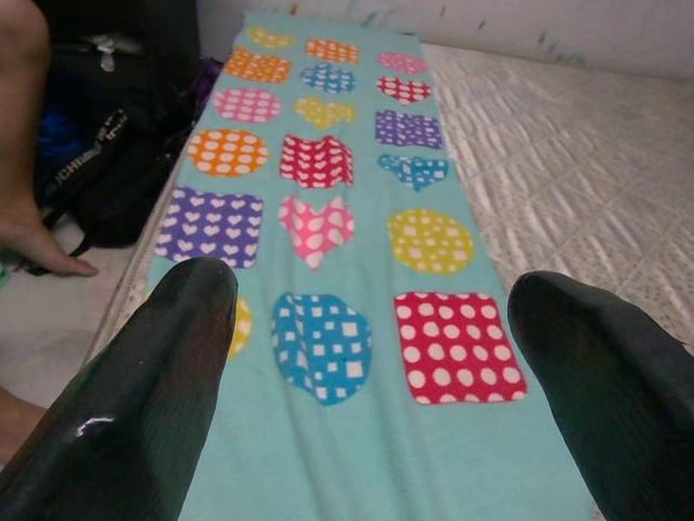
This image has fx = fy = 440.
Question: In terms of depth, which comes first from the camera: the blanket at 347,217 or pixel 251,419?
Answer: It looks like pixel 251,419 is nearer.

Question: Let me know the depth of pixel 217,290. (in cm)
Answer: Its depth is about 8.8 centimeters.

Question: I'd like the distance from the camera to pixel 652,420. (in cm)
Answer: That's 6.0 centimeters.

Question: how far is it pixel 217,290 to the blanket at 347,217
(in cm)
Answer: It's about 54.8 centimeters.

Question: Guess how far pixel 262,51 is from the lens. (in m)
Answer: Around 0.984 meters.

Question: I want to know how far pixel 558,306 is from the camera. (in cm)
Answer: The depth is 8.4 centimeters.

